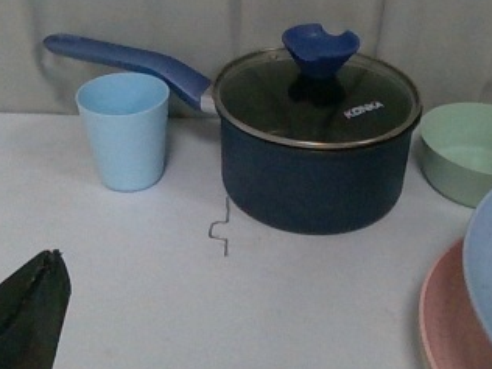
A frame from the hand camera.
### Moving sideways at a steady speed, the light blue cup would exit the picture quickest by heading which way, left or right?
Left.

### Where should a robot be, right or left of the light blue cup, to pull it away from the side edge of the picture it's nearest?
Right.

